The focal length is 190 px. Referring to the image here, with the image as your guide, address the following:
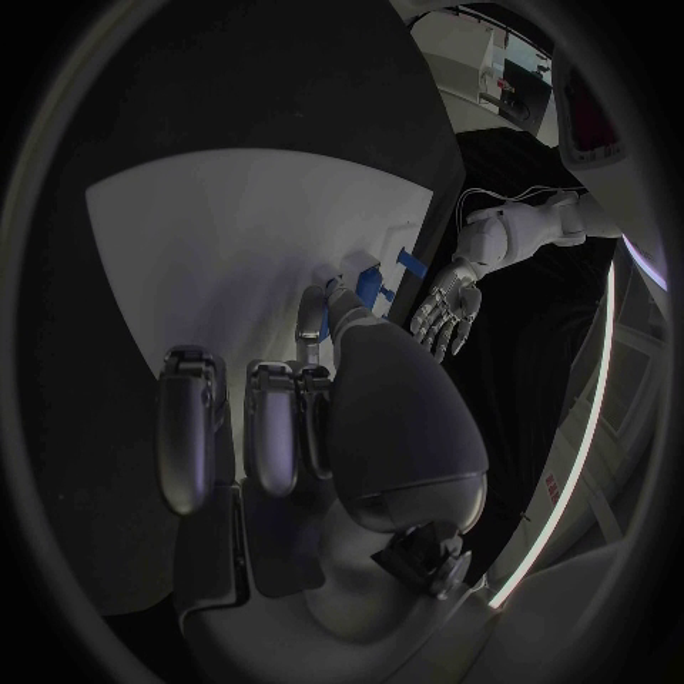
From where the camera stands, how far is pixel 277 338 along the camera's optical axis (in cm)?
15.3

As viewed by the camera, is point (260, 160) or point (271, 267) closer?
point (260, 160)

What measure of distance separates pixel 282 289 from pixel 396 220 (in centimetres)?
17.7

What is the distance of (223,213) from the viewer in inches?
2.77

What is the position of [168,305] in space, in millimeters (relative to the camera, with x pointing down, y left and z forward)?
(-13, 78, 68)

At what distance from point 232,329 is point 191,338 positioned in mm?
28

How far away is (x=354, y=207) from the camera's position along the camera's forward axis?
0.478 ft

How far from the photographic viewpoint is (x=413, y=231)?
30.0 centimetres

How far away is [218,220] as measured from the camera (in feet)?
0.231

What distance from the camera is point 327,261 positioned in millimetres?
154

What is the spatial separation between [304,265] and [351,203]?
0.057 meters

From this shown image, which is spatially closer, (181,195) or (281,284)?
(181,195)

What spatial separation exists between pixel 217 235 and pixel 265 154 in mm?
38

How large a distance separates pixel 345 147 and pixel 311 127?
0.110 feet

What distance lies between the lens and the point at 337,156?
4.03 inches

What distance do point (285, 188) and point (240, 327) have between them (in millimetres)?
72

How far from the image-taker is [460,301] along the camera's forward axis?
14.07 inches

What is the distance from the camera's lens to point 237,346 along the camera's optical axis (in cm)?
12.0

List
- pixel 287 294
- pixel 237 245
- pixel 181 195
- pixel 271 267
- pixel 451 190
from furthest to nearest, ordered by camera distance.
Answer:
pixel 451 190
pixel 287 294
pixel 271 267
pixel 237 245
pixel 181 195

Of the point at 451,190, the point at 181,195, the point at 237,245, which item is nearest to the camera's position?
the point at 181,195

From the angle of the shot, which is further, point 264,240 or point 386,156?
point 386,156

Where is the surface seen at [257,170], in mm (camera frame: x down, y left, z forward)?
(-64, 37, 72)

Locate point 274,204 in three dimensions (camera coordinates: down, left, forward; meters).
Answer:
(-0.059, 0.033, 0.090)
